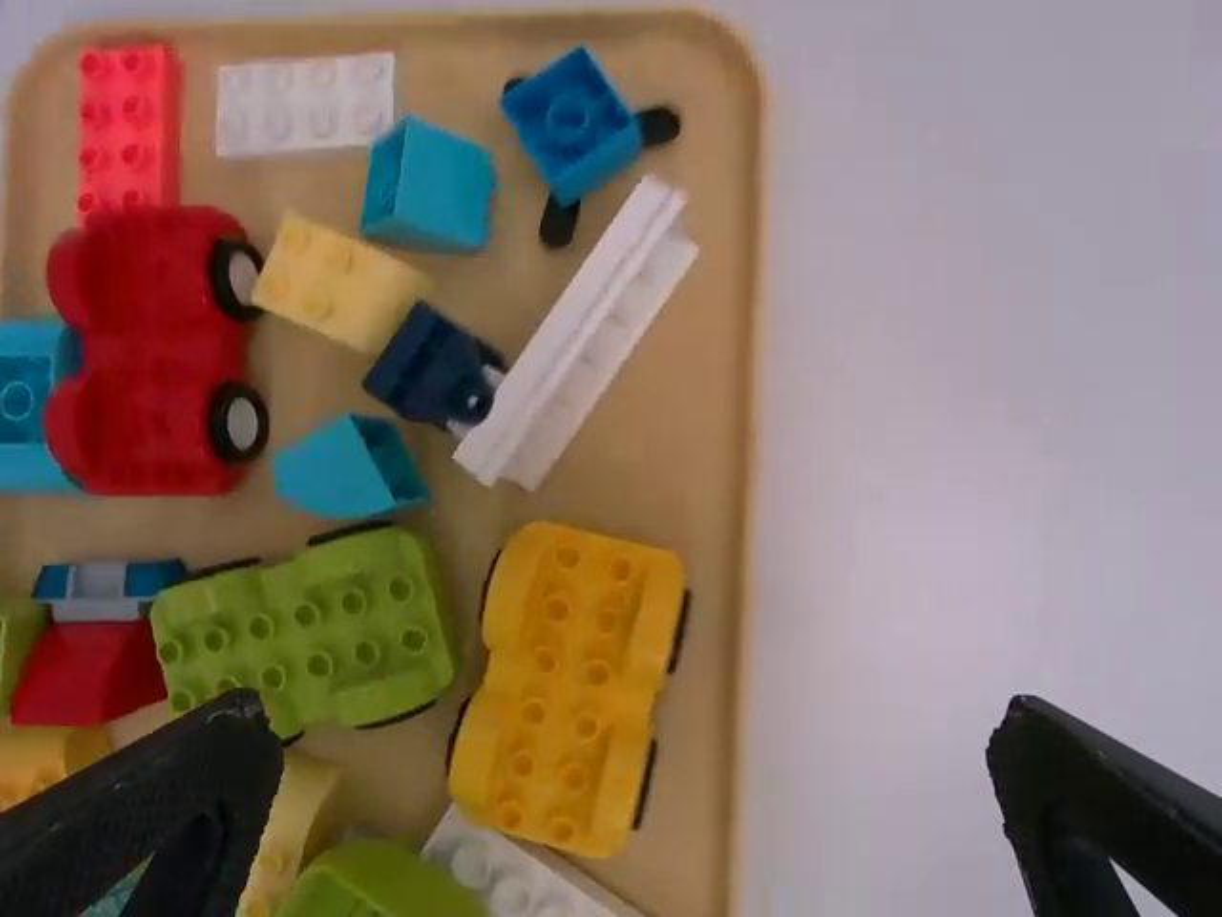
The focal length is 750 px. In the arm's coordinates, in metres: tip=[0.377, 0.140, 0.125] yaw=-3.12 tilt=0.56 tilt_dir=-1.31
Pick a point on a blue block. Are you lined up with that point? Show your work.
Blue block: pixel (575, 119)
Going straight down, the gripper lands at: (694, 618)
Gap right in the image ≈ -0.033 m
Gap up in the image ≈ 0.151 m
Image right, in the arm's axes = (cos(yaw), sin(yaw)) = (cos(-3.12), sin(-3.12)) = (-1.000, -0.022)
Image up, in the arm's axes = (-sin(yaw), cos(yaw)) = (0.022, -1.000)
Move = gap right * image right + gap up * image up = -0.033 * (-1.000, -0.022) + 0.151 * (0.022, -1.000) = (0.036, -0.150) m
Target = tip + move = (0.377, 0.140) + (0.036, -0.150) = (0.413, -0.010) m
Length of the move = sqrt(0.036^2 + (-0.150)^2) = 0.154 m
Lined up (within 0.02 m)? 0.154 >= 0.02, so no
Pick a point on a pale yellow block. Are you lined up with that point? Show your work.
Pale yellow block: pixel (340, 285)
Going straight down, the gripper lands at: (694, 618)
Gap right in the image ≈ -0.110 m
Gap up in the image ≈ 0.104 m
Image right, in the arm's axes = (cos(yaw), sin(yaw)) = (cos(-3.12), sin(-3.12)) = (-1.000, -0.022)
Image up, in the arm's axes = (-sin(yaw), cos(yaw)) = (0.022, -1.000)
Move = gap right * image right + gap up * image up = -0.110 * (-1.000, -0.022) + 0.104 * (0.022, -1.000) = (0.112, -0.102) m
Target = tip + move = (0.377, 0.140) + (0.112, -0.102) = (0.489, 0.038) m
Length of the move = sqrt(0.112^2 + (-0.102)^2) = 0.151 m
Lined up (within 0.02 m)? 0.151 >= 0.02, so no
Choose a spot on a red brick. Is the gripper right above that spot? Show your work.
Red brick: pixel (126, 125)
Going straight down, the gripper lands at: (694, 618)
Gap right in the image ≈ -0.195 m
Gap up in the image ≈ 0.168 m
Image right, in the arm's axes = (cos(yaw), sin(yaw)) = (cos(-3.12), sin(-3.12)) = (-1.000, -0.022)
Image up, in the arm's axes = (-sin(yaw), cos(yaw)) = (0.022, -1.000)
Move = gap right * image right + gap up * image up = -0.195 * (-1.000, -0.022) + 0.168 * (0.022, -1.000) = (0.199, -0.164) m
Target = tip + move = (0.377, 0.140) + (0.199, -0.164) = (0.576, -0.024) m
Length of the move = sqrt(0.199^2 + (-0.164)^2) = 0.258 m
Lined up (within 0.02 m)? 0.258 >= 0.02, so no
